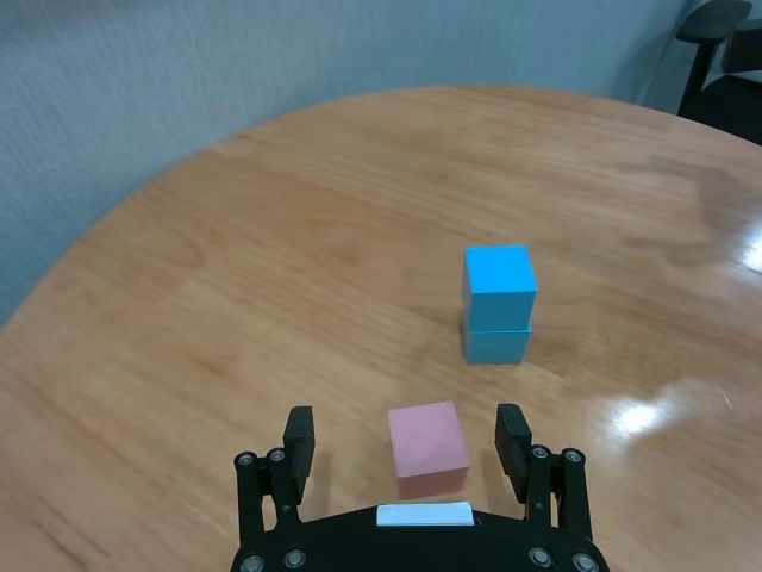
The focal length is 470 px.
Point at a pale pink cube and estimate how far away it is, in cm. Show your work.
Pixel: (426, 446)
Opposite edges: (422, 405), (437, 495)
Size in the image = √((437 - 422)² + (495 - 405)²) = 91 px
Physical size ≈ 4.0 cm
Distance = focal length · physical size / size in the image = 470 · 4.0 / 91 = 20.7 cm
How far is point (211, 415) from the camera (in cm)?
24.3
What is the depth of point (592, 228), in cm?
31.6
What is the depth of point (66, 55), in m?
0.309
